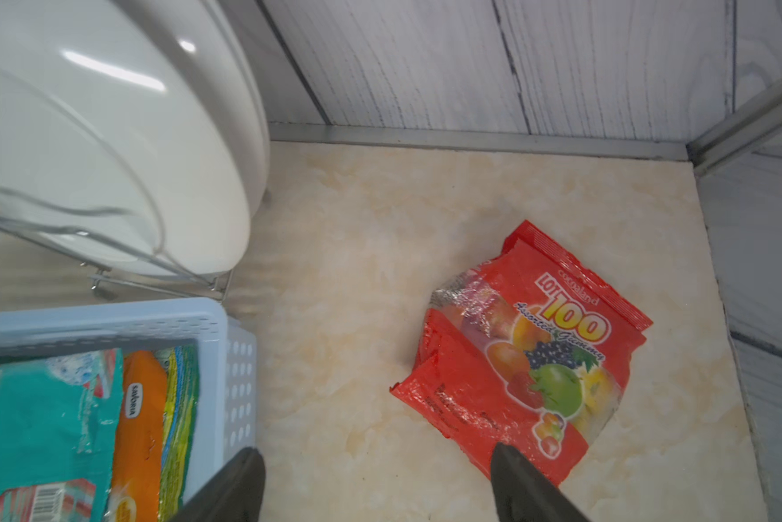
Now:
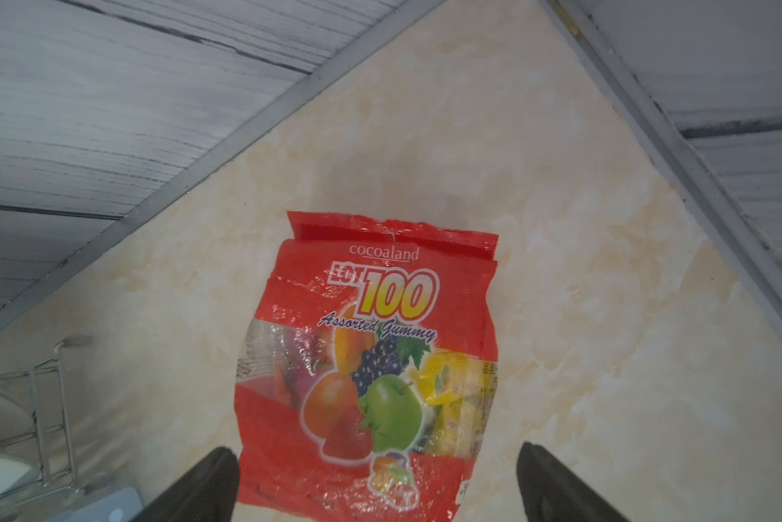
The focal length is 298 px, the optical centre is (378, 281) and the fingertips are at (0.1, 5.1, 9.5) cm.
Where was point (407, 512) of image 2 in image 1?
[547, 458]
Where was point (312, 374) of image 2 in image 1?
[488, 335]
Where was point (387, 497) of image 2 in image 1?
[541, 442]
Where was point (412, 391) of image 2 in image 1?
[581, 384]
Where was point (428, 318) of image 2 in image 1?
[599, 345]
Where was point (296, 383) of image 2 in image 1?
[470, 333]
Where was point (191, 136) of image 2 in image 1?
[436, 114]
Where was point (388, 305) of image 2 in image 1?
[566, 322]
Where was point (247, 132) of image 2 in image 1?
[468, 138]
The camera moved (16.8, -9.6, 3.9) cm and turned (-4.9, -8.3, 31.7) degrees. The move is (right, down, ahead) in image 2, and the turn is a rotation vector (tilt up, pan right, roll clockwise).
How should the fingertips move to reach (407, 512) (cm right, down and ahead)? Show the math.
Same point in image 1: (547, 458)
Lens distortion: small
With the camera's turn undone = (547, 458) rotated by (4.9, 8.3, -31.7) degrees = (671, 310)
Shift in x = 671 - 407 = 264 px
Pixels from centre = 671 - 378 = 293 px
Depth = (focal length × move right - pixels from centre × move ahead) / shift = (298 × 16.8 - 293 × 3.9) / 264 = (5006.4 - 1142.7) / 264 = 3863.7 / 264 = 14.6 cm
Right of the camera ≈ 1.4 cm
Down from the camera ≈ 10.4 cm
From the fingertips = (right, down, depth) - fingertips = (1.4, 10.4, 14.6) - (0.1, 5.1, 9.5) = (1.3, 5.3, 5.1) cm
Between the fingers? no
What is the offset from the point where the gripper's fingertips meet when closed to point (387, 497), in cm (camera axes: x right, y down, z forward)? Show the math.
Same point in image 1: (541, 442)
Lens distortion: small
With the camera's turn undone = (541, 442) rotated by (4.9, 8.3, -31.7) degrees = (656, 299)
Shift in x = 656 - 387 = 269 px
Pixels from centre = 656 - 378 = 278 px
Depth = (focal length × move right - pixels from centre × move ahead) / shift = (298 × 16.8 - 278 × 3.9) / 269 = (5006.4 - 1084.2) / 269 = 3922.2 / 269 = 14.6 cm
Right of the camera ≈ 0.4 cm
Down from the camera ≈ 9.8 cm
From the fingertips = (right, down, depth) - fingertips = (0.4, 9.8, 14.6) - (0.1, 5.1, 9.5) = (0.3, 4.7, 5.1) cm
Between the fingers? no
